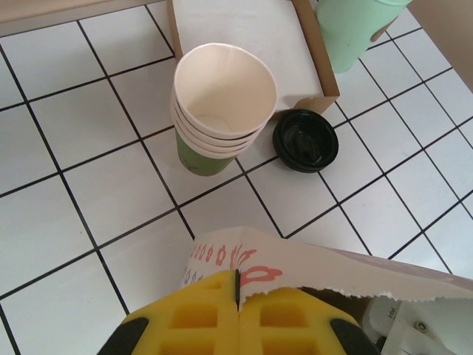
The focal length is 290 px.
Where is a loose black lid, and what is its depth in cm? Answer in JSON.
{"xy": [305, 140], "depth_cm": 41.0}
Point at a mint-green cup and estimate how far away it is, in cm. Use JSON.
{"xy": [355, 26], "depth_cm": 39.8}
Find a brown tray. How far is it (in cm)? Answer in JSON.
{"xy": [319, 59], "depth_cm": 42.9}
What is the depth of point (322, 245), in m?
0.387
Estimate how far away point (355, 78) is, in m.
0.494
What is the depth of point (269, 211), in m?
0.384
